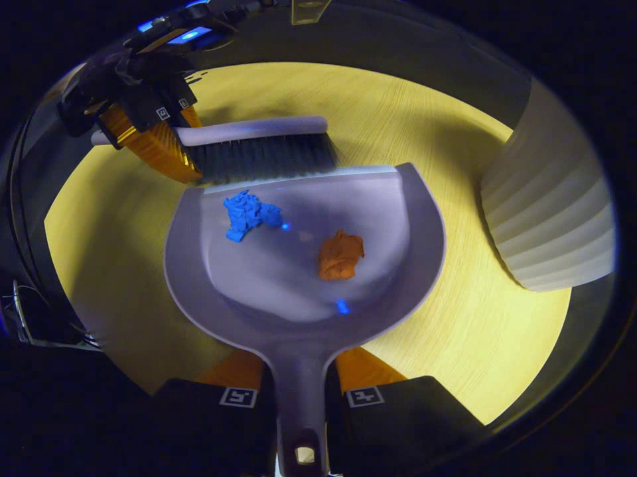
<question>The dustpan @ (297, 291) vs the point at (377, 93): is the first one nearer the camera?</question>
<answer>yes</answer>
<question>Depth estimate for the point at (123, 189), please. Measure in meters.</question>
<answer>0.21 m</answer>
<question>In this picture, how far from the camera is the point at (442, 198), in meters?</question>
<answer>0.19 m</answer>
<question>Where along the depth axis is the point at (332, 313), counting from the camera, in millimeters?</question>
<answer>149 mm</answer>
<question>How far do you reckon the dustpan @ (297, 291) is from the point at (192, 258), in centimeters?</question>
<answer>9 cm</answer>
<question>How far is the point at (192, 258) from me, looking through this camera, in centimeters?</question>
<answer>15 cm</answer>
